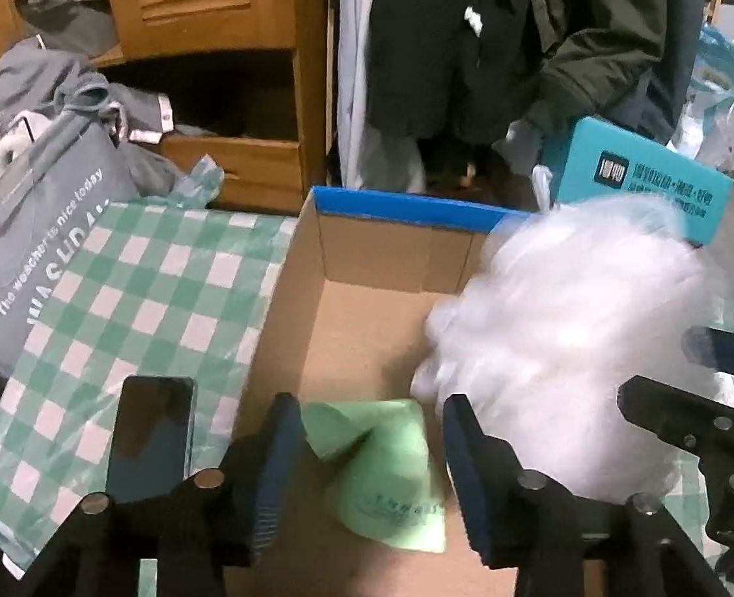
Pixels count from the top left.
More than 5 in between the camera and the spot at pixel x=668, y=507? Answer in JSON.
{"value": true}

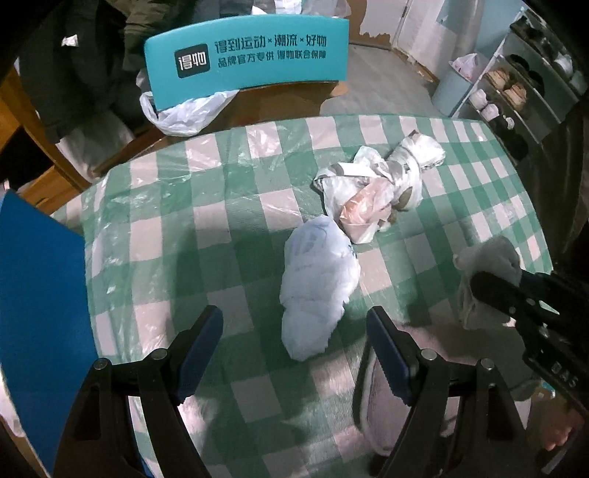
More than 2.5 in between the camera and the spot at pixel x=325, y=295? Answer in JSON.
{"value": true}

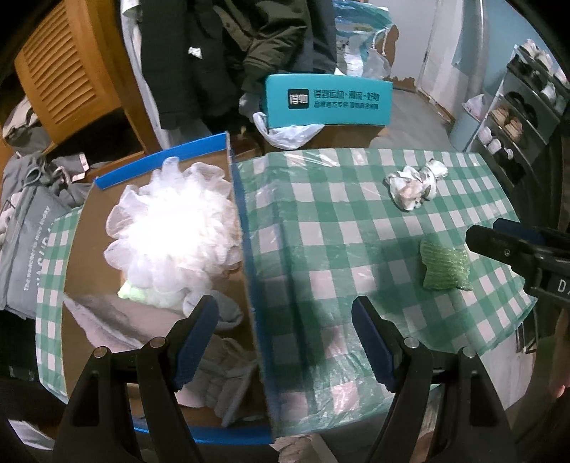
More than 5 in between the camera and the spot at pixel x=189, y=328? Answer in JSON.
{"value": false}

